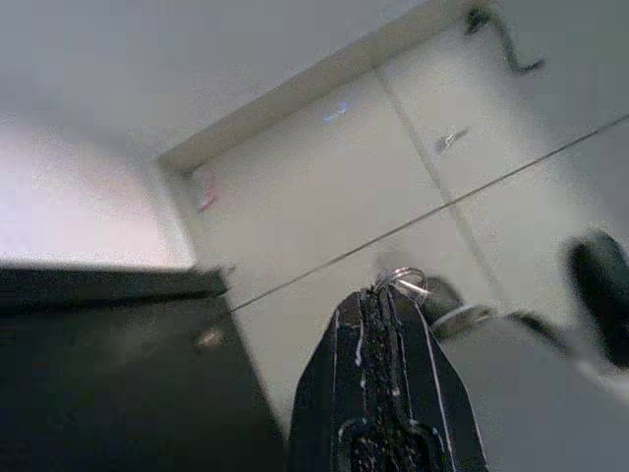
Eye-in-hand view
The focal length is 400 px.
Along the camera's viewing axis, pixel (416,215) is 63.3 centimeters out.
Measured from the camera, pixel (385,219) is 64.2 centimeters away.
Relative to the camera, pixel (359,95) sits at a depth of 66.7 centimeters.
Measured point to point, pixel (359,95) and pixel (369,222) are 21.5 centimeters apart.
Measured in 3D, the distance from pixel (385,219) to pixel (412,198) is 5.4 centimeters.
The segment joining pixel (329,41) and pixel (416,215) has a length of 29.2 centimeters.
